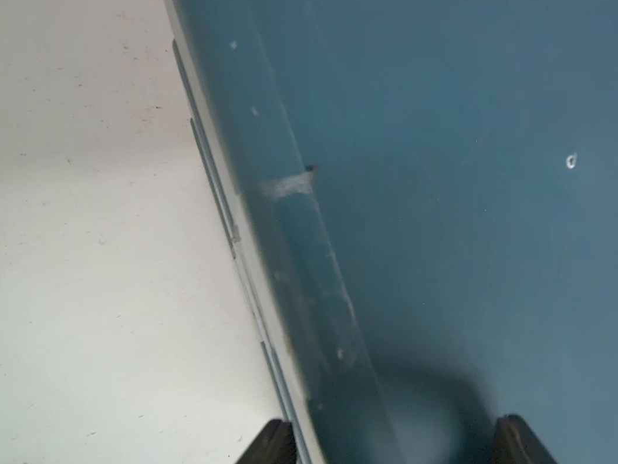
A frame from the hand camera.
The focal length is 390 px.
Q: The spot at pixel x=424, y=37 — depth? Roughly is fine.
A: The spot at pixel x=424, y=37 sits about 0.10 m away.
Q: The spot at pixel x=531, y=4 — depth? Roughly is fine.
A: The spot at pixel x=531, y=4 sits about 0.11 m away.
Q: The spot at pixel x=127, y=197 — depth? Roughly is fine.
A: The spot at pixel x=127, y=197 sits about 0.30 m away.
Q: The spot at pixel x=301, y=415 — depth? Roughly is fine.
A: The spot at pixel x=301, y=415 sits about 0.09 m away.
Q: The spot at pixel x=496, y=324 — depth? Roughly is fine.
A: The spot at pixel x=496, y=324 sits about 0.10 m away.
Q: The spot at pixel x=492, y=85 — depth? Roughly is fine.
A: The spot at pixel x=492, y=85 sits about 0.11 m away.
